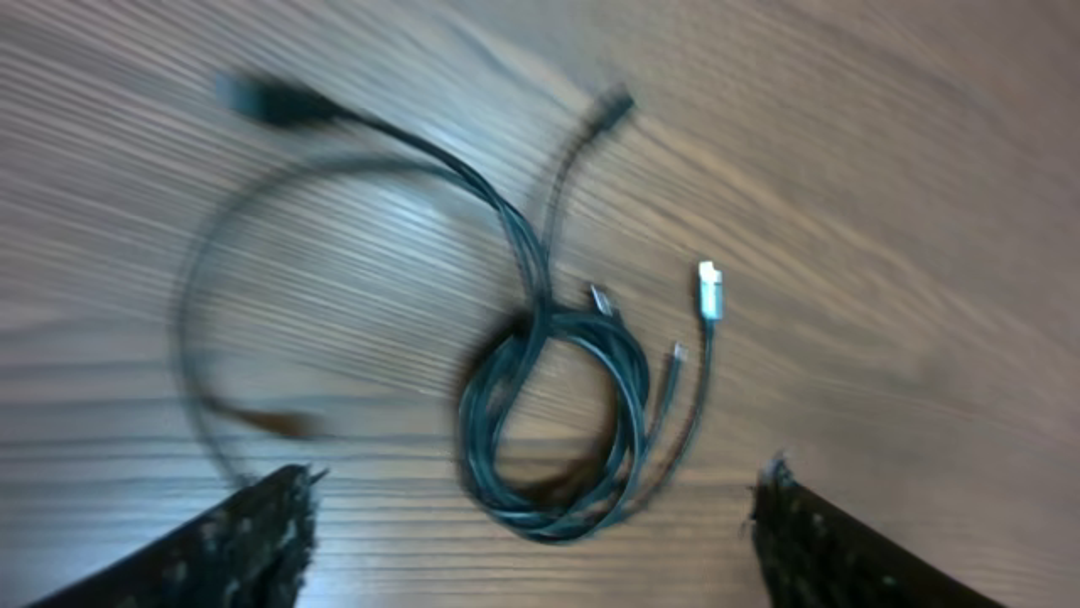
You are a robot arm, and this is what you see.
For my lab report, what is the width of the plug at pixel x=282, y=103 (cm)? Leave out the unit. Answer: 1.8
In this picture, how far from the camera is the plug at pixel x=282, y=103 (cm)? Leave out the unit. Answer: 21.4
